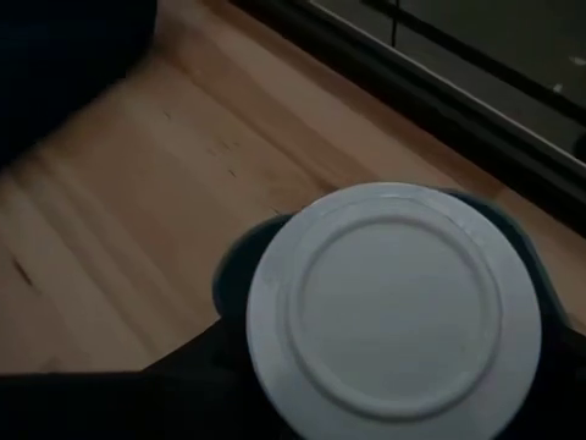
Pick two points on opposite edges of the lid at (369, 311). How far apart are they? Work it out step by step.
Physical size ≈ 4.8 cm
Opposite edges: (248, 311), (537, 311)
Size in the image = 537 − 248 = 289 px
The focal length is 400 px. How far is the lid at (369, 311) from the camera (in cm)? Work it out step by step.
Distance from the camera = focal length × physical size ÷ size in the image = 400 × 4.8 ÷ 289 = 6.6 cm
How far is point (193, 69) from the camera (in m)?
0.257
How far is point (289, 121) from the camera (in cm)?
23.3
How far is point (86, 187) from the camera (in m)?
0.215
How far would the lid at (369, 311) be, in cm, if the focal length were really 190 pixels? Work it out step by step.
Distance from the camera = focal length × physical size ÷ size in the image = 190 × 4.8 ÷ 289 = 3.2 cm
